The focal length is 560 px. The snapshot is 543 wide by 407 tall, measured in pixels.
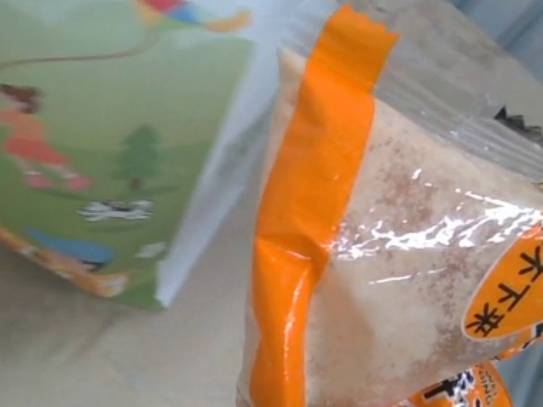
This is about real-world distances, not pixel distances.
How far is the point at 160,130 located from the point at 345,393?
0.367 ft

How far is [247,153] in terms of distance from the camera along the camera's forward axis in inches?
10.75

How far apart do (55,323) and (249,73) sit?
0.19m

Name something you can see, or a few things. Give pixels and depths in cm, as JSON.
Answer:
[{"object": "packet", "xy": [397, 296], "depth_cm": 8.1}]

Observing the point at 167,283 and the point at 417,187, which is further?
the point at 167,283

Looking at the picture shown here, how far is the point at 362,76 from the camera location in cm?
8.2

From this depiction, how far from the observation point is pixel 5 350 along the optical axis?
0.27 meters

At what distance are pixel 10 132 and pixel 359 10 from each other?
434mm

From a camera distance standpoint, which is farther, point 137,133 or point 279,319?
point 137,133

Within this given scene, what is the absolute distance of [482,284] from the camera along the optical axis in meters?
0.08

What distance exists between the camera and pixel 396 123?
81 mm

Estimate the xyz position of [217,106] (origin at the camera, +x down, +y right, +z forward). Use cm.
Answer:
(-3.0, -1.6, 17.4)

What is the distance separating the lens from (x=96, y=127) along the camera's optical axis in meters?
0.17

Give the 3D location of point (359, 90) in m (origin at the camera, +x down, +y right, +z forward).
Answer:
(-0.016, 0.013, 0.082)

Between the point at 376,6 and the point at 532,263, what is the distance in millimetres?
518

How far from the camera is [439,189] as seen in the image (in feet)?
0.26

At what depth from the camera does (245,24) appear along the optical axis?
0.15 meters

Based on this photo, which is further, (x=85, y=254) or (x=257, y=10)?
(x=85, y=254)
